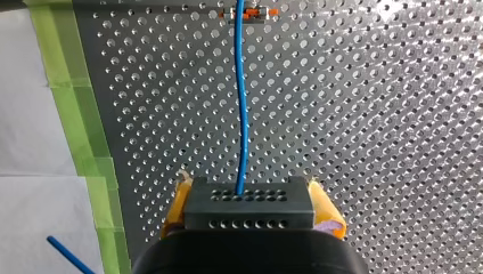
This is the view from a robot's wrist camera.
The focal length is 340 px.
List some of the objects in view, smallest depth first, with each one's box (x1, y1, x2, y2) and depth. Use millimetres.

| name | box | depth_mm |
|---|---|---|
| green tape | [26, 0, 131, 274] | 387 |
| white paper sheet | [0, 9, 76, 176] | 439 |
| white paper sheet | [0, 177, 104, 274] | 483 |

